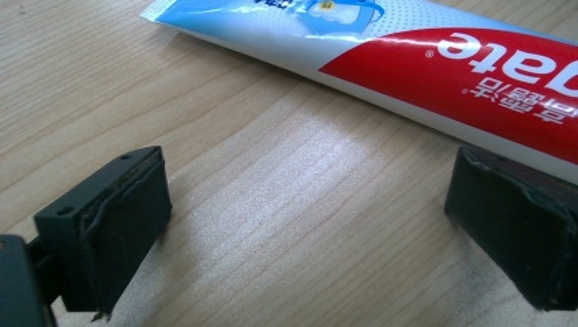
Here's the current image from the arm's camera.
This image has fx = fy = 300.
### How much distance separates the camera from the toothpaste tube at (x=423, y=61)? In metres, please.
0.090

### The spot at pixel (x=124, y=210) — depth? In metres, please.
0.068

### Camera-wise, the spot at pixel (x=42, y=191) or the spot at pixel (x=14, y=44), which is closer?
spot at pixel (x=42, y=191)

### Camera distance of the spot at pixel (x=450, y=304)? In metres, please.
0.089

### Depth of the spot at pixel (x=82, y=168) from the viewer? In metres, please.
0.103

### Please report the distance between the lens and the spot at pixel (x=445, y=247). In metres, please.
0.095

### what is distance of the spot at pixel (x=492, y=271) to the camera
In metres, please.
0.093

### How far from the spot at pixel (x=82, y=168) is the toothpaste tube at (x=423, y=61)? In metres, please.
0.119

